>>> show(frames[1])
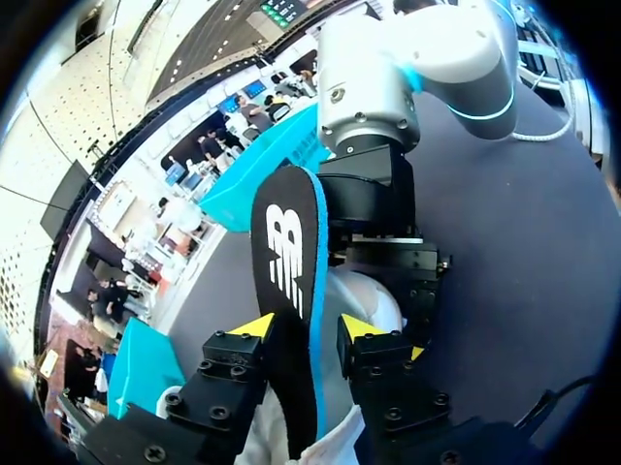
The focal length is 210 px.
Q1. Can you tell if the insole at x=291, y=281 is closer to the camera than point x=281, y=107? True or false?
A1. true

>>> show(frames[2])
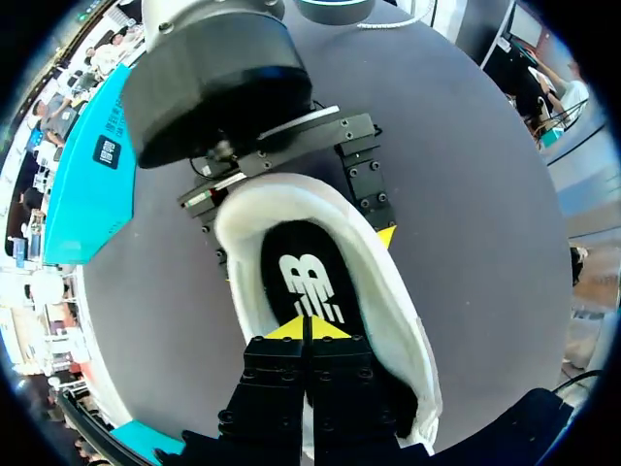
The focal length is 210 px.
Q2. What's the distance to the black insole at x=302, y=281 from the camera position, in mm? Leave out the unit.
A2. 136

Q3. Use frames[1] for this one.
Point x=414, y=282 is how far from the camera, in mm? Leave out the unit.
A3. 127

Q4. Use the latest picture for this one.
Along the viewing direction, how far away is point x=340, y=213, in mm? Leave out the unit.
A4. 79

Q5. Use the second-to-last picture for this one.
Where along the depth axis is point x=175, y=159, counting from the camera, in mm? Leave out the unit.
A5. 4466

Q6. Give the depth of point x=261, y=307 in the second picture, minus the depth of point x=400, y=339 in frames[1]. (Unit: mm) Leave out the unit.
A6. 37

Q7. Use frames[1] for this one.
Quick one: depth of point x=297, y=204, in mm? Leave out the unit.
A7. 100

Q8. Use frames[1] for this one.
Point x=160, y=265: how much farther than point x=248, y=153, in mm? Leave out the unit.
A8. 3019

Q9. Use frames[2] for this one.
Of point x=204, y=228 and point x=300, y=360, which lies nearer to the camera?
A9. point x=300, y=360

